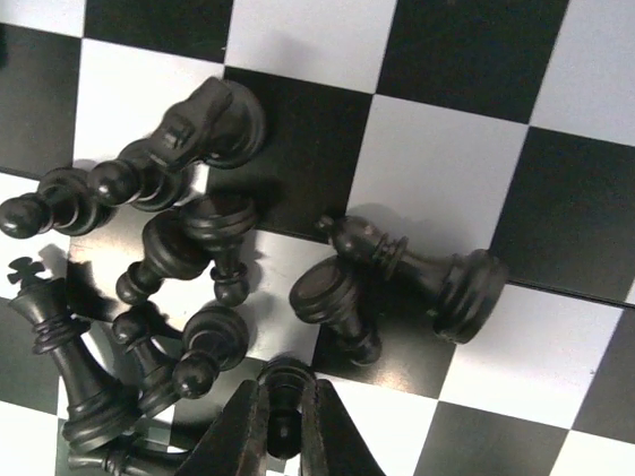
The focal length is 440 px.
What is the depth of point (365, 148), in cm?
9.3
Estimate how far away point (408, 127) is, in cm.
9.1
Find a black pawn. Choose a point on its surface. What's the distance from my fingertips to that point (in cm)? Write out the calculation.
Where the fingertips would meet: pixel (289, 397), depth ≈ 9.6 cm
Black pawn: pixel (324, 296), depth ≈ 8.7 cm
Ahead = object depth - fingertip depth = 8.7 - 9.6 = -0.9 cm
Right of the fingertips ≈ 0.7 cm
Down from the fingertips ≈ -2.3 cm
Total distance = sqrt(ahead^2 + right^2 + down^2) = sqrt((-0.9)^2 + 0.7^2 + (-2.3)^2) = 2.6 cm
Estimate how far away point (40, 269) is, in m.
0.104
